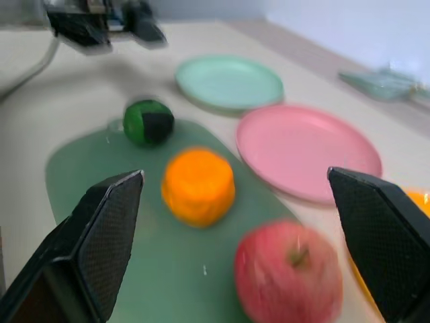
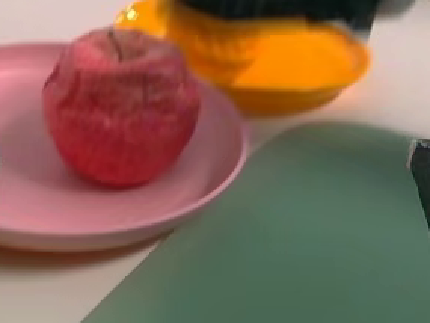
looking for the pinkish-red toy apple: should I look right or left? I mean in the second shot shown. left
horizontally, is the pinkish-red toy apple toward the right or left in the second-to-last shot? right
